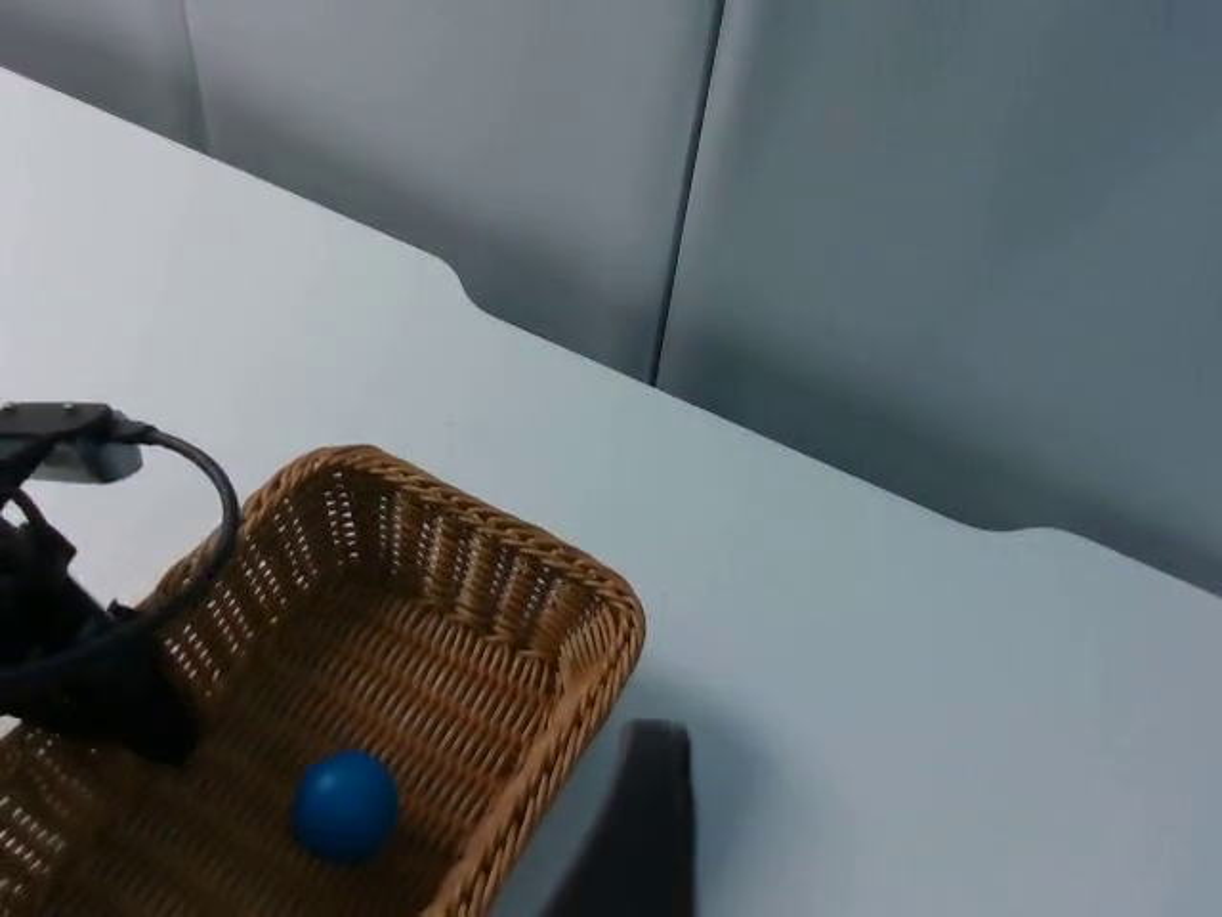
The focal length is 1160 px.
Between the basket and the blue ball, the one that lies farther from the camera is the basket.
Side to side, the width of the blue ball is about 43 millimeters.
The Euclidean distance from the basket at (392, 619) to the blue ball at (346, 803) measures 123 millimeters.
